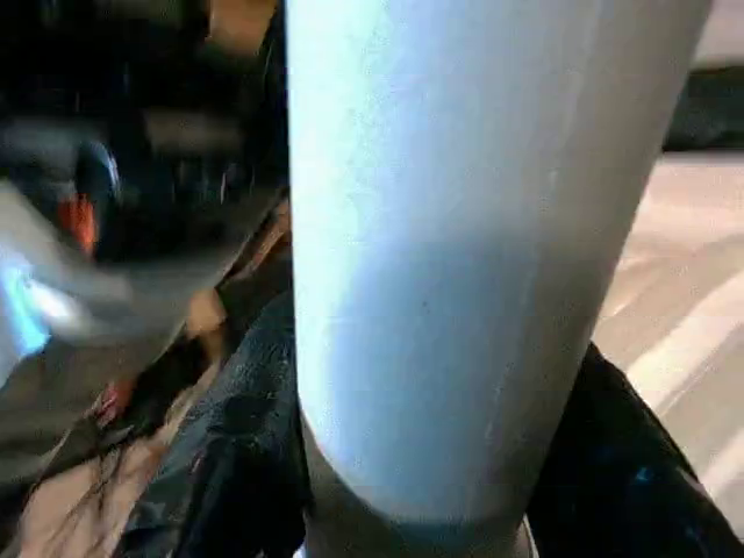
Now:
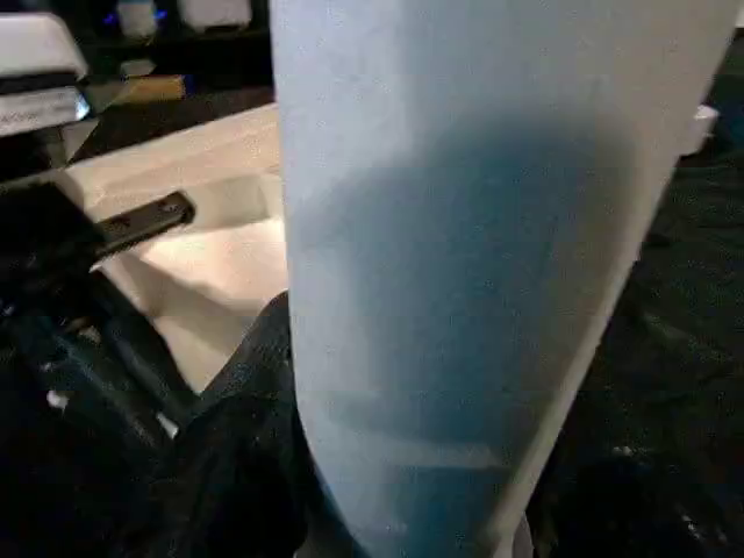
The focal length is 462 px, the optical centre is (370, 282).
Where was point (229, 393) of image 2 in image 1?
on the gripper
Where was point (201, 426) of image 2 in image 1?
on the gripper
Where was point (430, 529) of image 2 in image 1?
out of view
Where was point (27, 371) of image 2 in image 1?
out of view
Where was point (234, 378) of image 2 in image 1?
on the gripper
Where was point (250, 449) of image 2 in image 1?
on the gripper
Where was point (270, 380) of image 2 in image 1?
on the gripper
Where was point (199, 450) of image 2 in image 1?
on the gripper
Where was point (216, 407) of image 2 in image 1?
on the gripper
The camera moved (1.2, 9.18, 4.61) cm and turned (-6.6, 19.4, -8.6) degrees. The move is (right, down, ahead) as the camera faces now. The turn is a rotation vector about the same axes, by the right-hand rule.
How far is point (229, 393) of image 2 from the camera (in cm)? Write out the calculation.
Match in image 1: it moves with the camera, so can't triangulate
Depth ≈ 6.9 cm
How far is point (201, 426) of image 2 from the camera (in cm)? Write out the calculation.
Match in image 1: it moves with the camera, so can't triangulate
Depth ≈ 6.4 cm
